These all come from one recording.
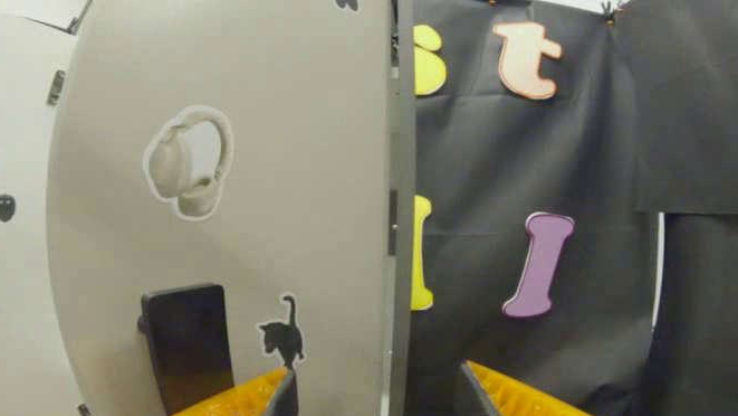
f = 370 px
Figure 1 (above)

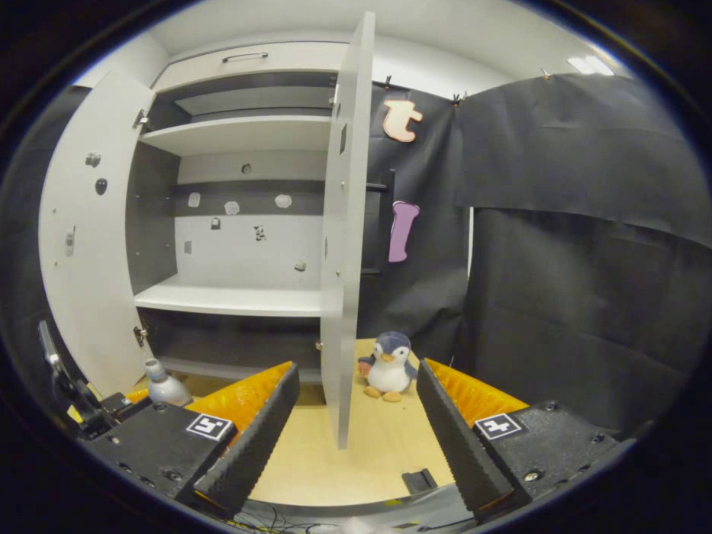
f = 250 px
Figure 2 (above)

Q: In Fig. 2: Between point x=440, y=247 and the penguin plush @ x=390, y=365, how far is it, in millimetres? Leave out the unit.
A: 651
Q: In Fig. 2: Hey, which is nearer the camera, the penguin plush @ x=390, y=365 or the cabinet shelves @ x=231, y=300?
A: cabinet shelves
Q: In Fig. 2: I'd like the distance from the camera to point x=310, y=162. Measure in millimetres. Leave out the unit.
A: 623
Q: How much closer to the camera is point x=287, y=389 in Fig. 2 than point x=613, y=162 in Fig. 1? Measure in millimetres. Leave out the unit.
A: 612
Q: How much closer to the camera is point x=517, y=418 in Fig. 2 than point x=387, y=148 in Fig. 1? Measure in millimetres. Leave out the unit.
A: 233
